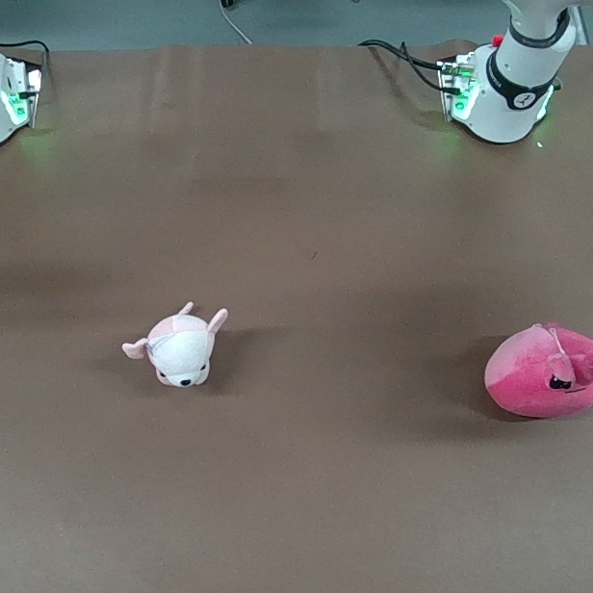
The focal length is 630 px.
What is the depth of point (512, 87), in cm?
115.8
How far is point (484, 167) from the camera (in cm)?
125.8
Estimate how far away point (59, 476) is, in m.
1.06
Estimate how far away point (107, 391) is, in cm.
110.9
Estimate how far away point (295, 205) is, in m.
1.24
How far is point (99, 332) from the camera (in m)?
1.15
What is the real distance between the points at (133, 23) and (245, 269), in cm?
175.8
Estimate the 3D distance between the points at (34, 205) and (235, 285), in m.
0.43
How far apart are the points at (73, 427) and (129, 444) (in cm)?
10.1
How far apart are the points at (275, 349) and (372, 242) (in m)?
0.29
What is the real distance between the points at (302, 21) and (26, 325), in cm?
187.9
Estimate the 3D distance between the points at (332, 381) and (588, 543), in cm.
47.5
